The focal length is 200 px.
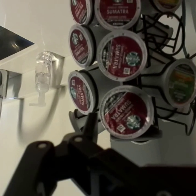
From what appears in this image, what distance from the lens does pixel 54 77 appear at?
0.733 m

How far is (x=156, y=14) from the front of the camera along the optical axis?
24.4 cm

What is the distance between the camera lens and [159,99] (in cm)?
20.2

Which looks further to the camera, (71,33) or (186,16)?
(186,16)

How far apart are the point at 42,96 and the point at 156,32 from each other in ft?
1.598

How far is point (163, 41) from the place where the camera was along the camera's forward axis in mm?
295

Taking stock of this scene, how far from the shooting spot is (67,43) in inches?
25.44

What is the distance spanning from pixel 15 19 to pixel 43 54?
0.567ft

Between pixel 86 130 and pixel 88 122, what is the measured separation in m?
0.011

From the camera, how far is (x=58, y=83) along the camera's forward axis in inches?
28.63

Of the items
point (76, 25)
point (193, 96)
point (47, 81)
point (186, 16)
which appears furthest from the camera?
point (47, 81)

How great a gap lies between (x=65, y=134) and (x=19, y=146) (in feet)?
0.783

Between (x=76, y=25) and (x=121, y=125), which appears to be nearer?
(x=121, y=125)

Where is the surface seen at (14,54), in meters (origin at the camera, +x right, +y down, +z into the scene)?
(-0.296, -0.154, 0.738)

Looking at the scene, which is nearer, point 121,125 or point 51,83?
point 121,125

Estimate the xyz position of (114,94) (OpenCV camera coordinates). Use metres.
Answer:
(0.015, -0.003, 0.179)

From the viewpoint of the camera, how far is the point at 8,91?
2.882 ft

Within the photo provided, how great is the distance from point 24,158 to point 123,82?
132 mm

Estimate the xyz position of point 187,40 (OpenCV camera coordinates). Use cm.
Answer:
(29.8, -19.4, 64.7)

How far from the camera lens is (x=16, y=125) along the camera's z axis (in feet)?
2.783

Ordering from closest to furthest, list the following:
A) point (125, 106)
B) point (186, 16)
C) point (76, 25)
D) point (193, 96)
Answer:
point (125, 106)
point (193, 96)
point (76, 25)
point (186, 16)

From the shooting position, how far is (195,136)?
80.9cm
